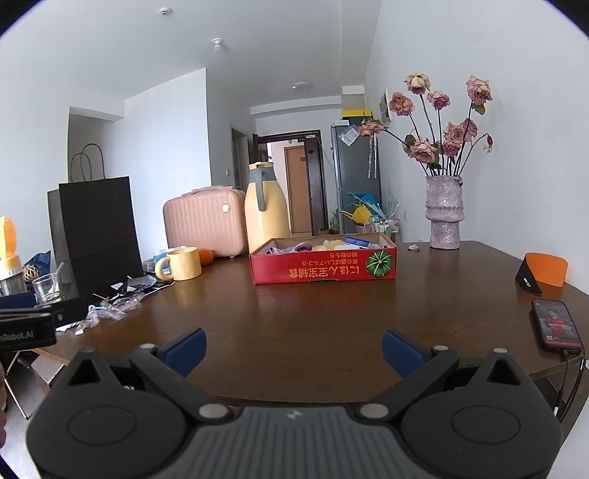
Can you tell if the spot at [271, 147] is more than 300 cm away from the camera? Yes
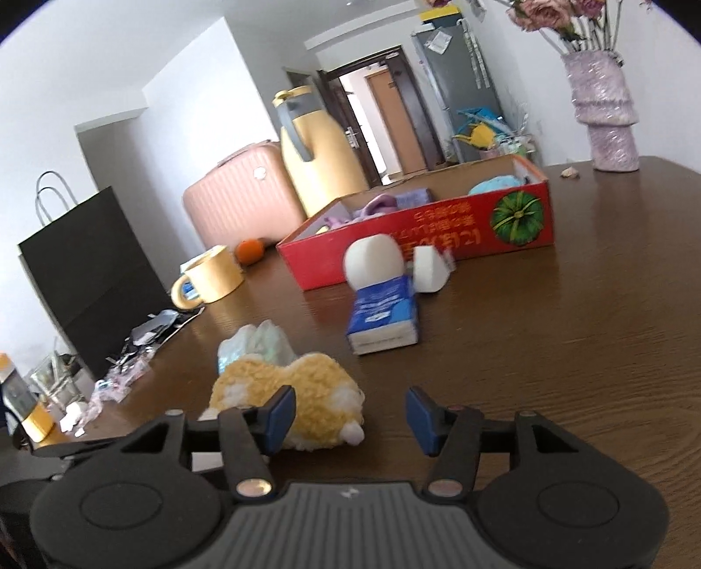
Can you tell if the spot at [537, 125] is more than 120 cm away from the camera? Yes
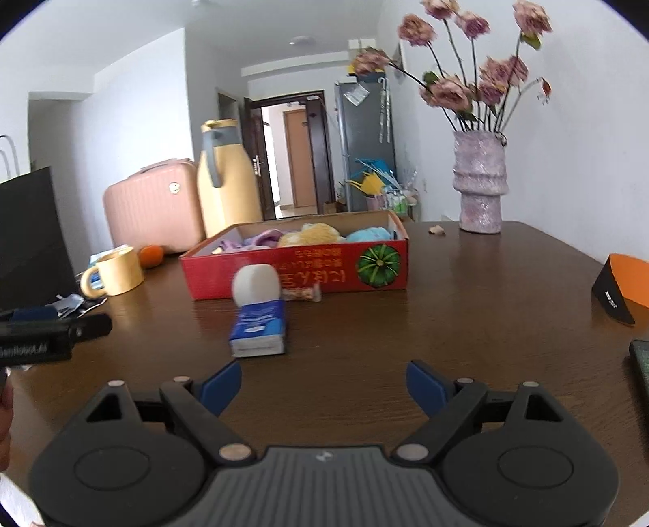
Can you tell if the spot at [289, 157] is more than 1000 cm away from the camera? No
